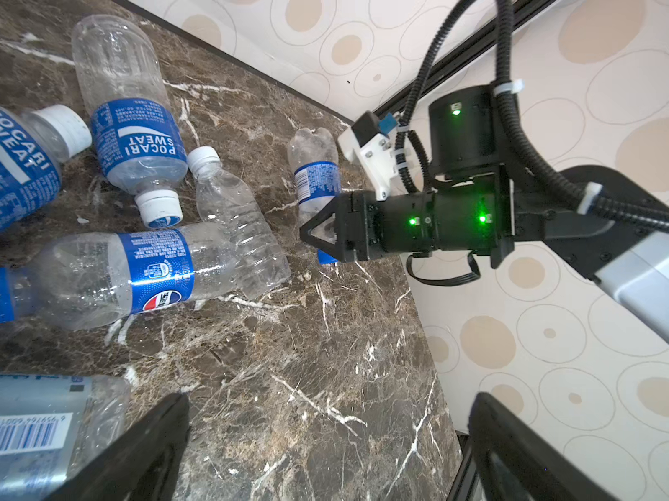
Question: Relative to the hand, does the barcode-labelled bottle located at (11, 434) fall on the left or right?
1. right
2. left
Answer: 2

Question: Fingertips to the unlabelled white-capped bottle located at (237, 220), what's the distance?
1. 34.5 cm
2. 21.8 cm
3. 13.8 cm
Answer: 2

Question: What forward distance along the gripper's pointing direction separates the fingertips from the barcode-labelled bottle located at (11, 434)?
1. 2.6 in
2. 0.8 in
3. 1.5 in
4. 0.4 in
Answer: 2

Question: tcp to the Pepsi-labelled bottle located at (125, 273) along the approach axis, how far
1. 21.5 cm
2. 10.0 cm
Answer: 2

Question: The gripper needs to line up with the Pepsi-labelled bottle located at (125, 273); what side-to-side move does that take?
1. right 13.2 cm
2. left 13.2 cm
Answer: 2

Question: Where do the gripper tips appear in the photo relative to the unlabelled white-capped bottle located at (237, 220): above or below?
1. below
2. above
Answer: 1

